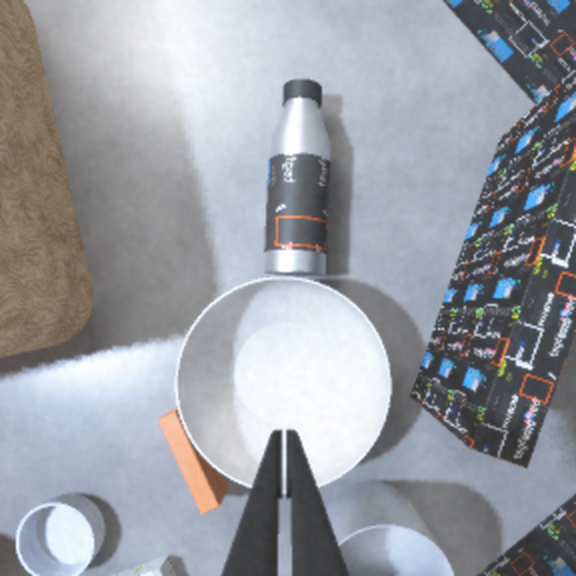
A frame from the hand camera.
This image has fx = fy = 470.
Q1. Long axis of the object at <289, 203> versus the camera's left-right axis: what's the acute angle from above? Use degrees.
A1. 87

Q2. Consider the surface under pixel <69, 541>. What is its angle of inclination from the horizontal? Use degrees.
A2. 0

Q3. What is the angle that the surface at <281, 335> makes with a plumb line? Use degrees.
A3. 90

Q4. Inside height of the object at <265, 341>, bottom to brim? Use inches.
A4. 2.1

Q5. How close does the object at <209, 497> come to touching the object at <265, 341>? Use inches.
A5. 0.4

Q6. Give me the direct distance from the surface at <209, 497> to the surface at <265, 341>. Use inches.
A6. 4.9

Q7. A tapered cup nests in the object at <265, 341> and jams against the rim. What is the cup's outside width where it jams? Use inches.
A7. 5.7

